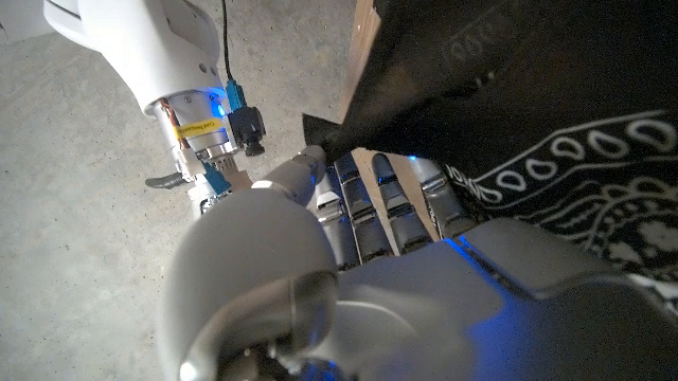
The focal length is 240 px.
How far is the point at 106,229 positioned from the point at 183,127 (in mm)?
804

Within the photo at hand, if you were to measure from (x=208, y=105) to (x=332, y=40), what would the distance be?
0.64 meters

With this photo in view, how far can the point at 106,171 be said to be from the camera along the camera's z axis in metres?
0.73

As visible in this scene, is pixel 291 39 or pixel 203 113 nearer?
pixel 203 113

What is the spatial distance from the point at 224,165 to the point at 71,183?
2.843 feet

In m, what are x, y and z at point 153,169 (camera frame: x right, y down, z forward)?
(-0.563, -0.078, 0.735)

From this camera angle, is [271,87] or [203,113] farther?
[271,87]

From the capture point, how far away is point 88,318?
0.75m

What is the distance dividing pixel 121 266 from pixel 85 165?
0.998 feet

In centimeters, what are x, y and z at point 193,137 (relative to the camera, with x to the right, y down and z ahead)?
(-11.8, -4.7, 19.9)

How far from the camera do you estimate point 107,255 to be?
29.08 inches

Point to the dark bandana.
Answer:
(530, 106)

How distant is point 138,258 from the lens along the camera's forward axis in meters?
0.75

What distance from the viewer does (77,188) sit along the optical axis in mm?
724

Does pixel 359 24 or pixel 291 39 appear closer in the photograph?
pixel 359 24

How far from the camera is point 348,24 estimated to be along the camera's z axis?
72.4 cm

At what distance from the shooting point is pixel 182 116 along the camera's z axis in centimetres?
19.8

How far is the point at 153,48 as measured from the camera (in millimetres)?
191
